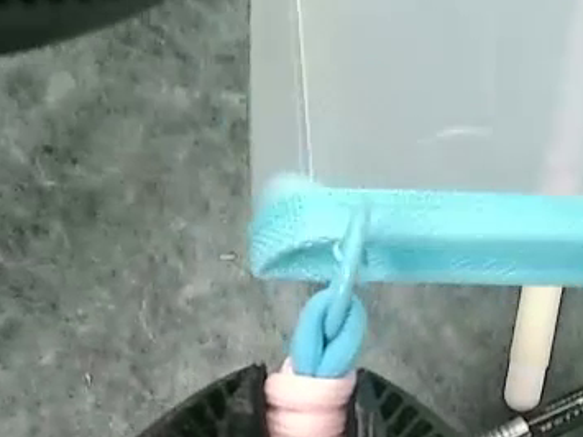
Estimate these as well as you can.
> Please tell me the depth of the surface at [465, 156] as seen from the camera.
23.0 centimetres.
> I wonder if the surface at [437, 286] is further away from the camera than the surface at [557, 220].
Yep.
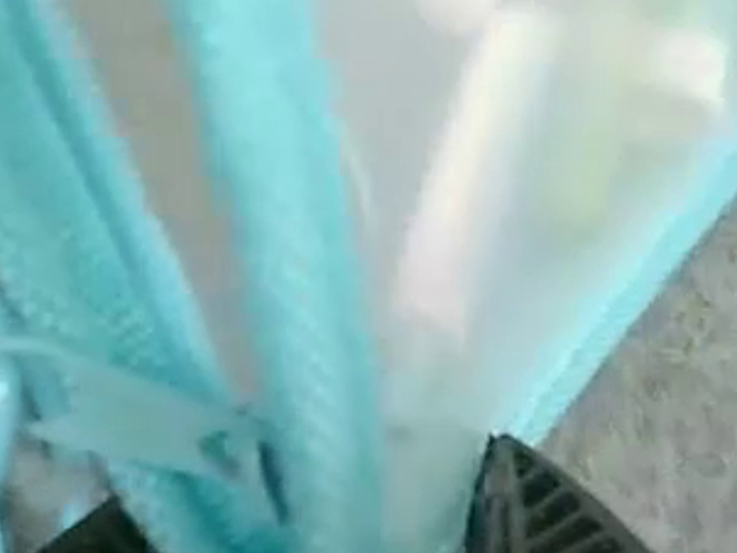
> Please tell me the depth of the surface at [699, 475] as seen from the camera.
23.8 centimetres.
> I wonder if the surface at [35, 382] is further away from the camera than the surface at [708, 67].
Nope.
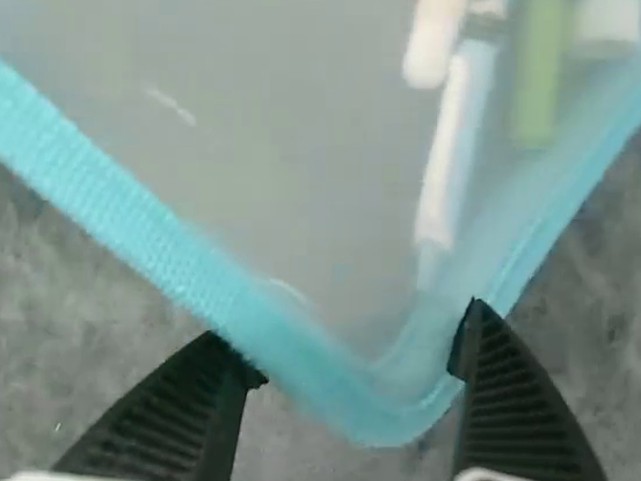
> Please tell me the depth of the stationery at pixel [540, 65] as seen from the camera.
15.6 centimetres.
